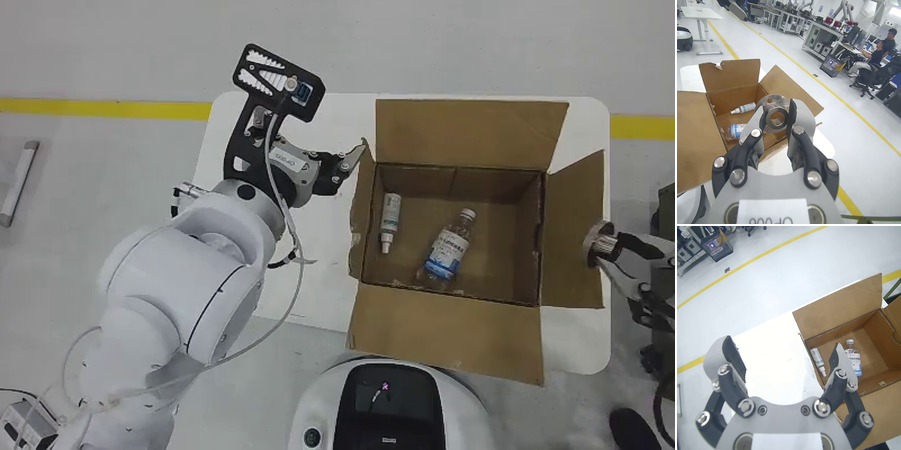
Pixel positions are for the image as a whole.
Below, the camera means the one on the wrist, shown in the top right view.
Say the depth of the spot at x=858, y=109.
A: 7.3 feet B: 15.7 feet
A: 7.3 feet
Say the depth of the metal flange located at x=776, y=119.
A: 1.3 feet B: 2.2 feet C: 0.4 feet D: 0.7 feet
C: 0.4 feet
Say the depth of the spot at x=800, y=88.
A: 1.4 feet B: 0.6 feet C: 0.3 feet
A: 1.4 feet
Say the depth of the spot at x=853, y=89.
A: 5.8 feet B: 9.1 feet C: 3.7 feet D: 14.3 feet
B: 9.1 feet
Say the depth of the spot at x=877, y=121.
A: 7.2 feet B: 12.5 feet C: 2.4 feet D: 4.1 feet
A: 7.2 feet
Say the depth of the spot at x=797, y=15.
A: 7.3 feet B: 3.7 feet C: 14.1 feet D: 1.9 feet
C: 14.1 feet
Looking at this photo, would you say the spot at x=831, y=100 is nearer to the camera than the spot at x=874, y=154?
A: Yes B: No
B: No
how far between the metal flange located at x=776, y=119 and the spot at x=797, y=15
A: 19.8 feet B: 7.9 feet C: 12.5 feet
A: 19.8 feet
